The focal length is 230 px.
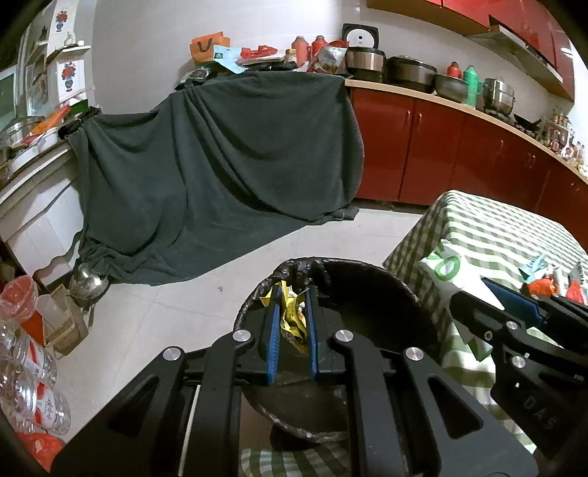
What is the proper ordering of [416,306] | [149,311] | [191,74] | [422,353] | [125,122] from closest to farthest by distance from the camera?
[422,353], [416,306], [149,311], [125,122], [191,74]

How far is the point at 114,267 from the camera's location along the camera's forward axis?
0.865 metres

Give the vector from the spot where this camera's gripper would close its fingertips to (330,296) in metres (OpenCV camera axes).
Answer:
(0.051, 0.047, 0.174)

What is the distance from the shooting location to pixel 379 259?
103.2 centimetres

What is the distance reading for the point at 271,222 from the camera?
1.254 metres

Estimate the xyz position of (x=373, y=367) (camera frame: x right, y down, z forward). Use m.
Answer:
(0.025, 0.041, 0.060)

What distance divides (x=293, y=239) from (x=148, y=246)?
806 millimetres

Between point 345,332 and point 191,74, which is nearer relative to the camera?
point 345,332

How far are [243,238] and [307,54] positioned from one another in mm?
1222

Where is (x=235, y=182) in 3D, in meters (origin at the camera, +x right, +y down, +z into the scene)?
(-0.330, -0.311, 1.234)

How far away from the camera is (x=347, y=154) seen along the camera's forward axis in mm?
1133

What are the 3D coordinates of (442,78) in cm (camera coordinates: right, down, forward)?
(84.4, -90.2, 83.4)

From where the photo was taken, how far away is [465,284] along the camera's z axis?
105 mm

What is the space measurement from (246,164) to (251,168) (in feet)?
0.112

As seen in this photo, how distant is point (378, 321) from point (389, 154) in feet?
3.553

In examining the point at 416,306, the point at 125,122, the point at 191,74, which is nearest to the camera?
the point at 416,306

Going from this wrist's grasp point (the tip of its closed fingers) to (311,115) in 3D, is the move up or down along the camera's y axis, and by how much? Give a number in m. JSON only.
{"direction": "up", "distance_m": 0.659}

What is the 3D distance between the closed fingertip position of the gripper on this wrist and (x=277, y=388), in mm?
144

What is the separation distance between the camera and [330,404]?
21.7 centimetres

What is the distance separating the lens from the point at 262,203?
4.205 ft

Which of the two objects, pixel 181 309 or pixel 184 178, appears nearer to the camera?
pixel 181 309

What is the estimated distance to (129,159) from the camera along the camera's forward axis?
0.953 meters

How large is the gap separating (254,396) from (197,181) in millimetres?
1230

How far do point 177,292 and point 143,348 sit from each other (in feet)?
0.995

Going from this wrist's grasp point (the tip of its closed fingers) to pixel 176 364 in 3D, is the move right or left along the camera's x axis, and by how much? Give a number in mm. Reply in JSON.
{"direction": "left", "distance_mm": 39}

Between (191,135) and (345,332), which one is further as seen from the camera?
(191,135)

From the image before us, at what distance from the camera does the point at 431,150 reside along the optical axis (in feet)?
3.409
